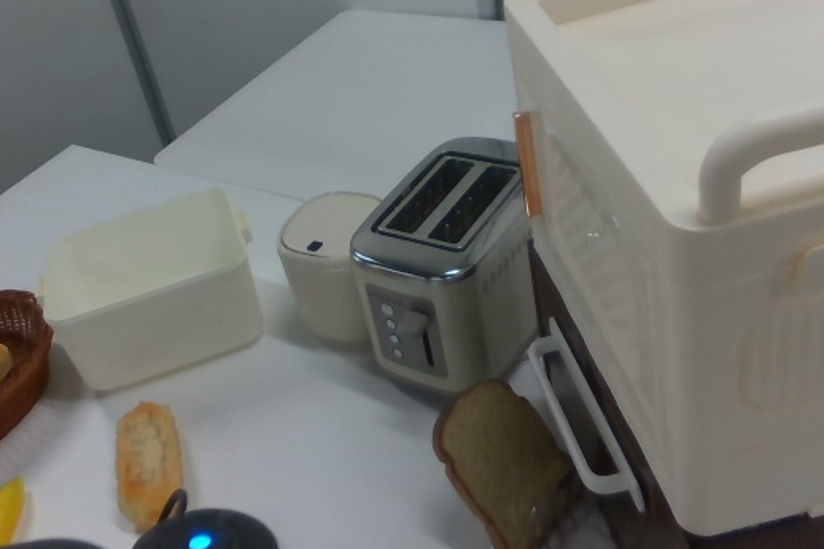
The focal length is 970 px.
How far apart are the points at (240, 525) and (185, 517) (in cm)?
3.1
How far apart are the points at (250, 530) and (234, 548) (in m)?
0.018
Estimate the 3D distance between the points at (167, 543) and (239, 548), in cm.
3.7
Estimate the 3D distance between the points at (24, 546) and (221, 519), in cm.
13.8
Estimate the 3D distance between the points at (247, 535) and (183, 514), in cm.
4.6
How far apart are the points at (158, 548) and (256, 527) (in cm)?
5.0
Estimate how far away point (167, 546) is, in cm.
47.3
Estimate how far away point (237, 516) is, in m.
0.496
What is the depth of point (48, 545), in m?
0.552
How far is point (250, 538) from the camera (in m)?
0.476
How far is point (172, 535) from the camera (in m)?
0.482
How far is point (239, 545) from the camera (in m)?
0.470
